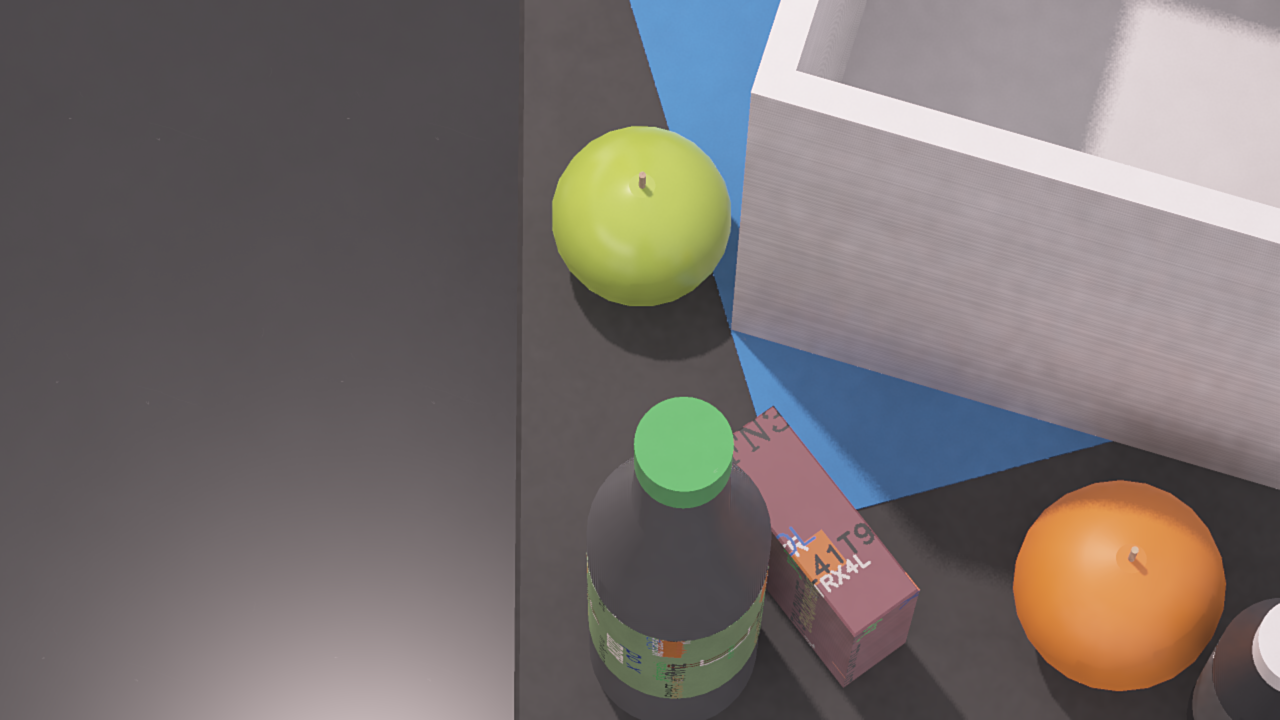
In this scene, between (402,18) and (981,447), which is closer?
(981,447)

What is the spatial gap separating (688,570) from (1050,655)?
180 mm

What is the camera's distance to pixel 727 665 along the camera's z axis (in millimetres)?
1317

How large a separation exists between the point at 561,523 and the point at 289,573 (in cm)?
82.3

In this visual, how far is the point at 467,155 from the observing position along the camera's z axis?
7.506ft

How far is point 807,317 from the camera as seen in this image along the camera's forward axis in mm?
1387

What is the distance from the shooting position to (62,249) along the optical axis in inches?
89.24

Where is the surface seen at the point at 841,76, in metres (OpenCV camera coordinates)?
(0.075, -0.106, 1.445)

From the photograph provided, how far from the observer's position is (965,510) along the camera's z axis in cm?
140.2

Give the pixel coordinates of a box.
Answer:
[824,554]

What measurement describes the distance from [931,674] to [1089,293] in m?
0.17

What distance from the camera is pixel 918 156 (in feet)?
4.01

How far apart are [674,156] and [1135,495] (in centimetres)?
20.4

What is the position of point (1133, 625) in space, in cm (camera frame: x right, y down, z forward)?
(16.9, 9.1, 132.4)

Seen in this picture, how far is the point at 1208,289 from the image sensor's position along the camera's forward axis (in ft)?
4.11

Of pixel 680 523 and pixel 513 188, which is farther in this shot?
pixel 513 188

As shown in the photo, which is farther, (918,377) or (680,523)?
(918,377)

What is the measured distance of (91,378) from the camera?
2241 mm
